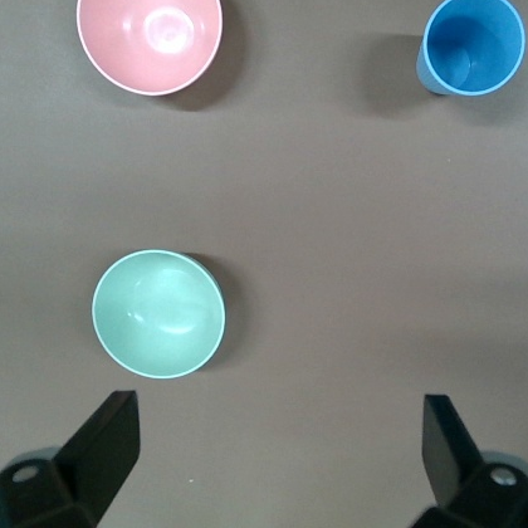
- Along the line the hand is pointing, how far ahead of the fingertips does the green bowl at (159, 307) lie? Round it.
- 37 cm ahead.
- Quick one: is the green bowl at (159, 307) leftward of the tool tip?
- Yep
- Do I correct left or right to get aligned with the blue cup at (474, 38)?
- Right!
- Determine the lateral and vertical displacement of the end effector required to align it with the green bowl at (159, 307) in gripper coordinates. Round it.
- Move the gripper 16 cm to the left and 7 cm down.
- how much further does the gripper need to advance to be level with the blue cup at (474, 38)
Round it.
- About 32 cm along the axis.
